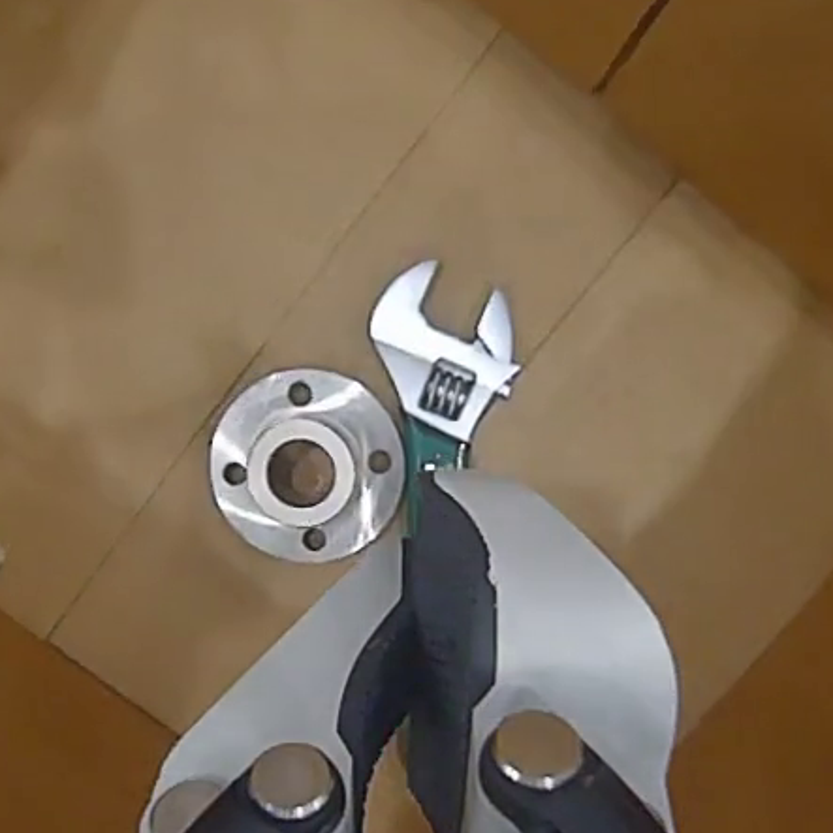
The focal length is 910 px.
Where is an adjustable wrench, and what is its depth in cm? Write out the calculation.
Pixel: (448, 346)
Endpoints: (398, 397), (518, 373)
Span in the image = sqrt((518 - 398)^2 + (397 - 373)^2) = 122 px
Physical span: about 3.4 cm
Depth = focal length * physical span / span in the image = 910 * 3.4 / 122 = 25.4 cm
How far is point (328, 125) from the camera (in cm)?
24.8
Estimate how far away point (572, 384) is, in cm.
26.3
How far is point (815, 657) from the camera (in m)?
0.252
